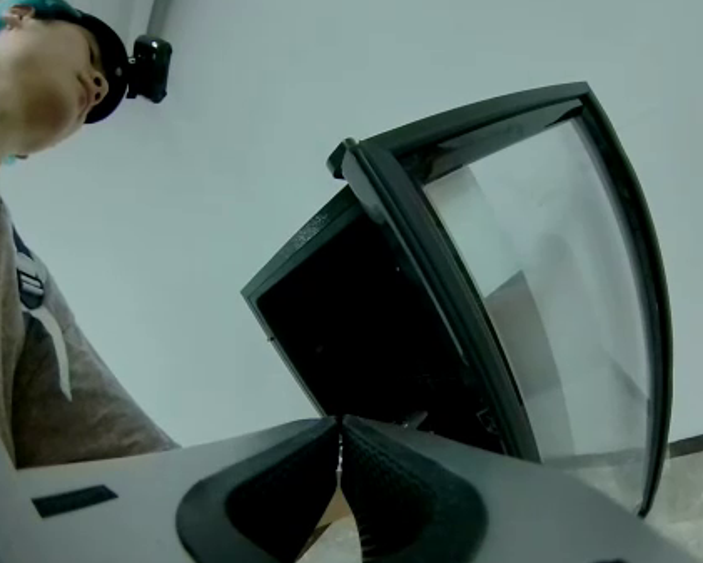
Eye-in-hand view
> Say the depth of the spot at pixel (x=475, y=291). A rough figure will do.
178 mm or so.
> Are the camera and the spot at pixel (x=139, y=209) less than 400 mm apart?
no
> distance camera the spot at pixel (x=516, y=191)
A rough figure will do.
It's about 447 mm away.
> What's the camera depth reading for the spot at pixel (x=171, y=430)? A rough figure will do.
About 726 mm from the camera.
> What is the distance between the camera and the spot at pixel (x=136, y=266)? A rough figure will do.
Roughly 814 mm from the viewpoint.
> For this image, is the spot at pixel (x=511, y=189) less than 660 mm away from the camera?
yes
